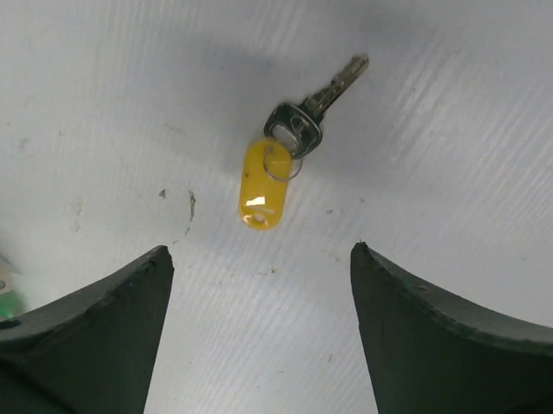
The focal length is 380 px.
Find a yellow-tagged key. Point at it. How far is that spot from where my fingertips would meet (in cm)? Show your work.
Where the fingertips would meet: at (260, 251), depth ≈ 14.9 cm
Yellow-tagged key: at (261, 190), depth ≈ 17.9 cm
Forward = object depth − fingertip depth = 17.9 − 14.9 = 3.0 cm
Right of the fingertips ≈ 0.0 cm
Down from the fingertips ≈ -2.5 cm
Straight-line distance = √(forward² + right² + down²) = √(3.0² + 0.0² + (-2.5)²) = 3.9 cm
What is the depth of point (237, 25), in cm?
15.4
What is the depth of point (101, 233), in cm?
21.5
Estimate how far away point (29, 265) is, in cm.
23.6
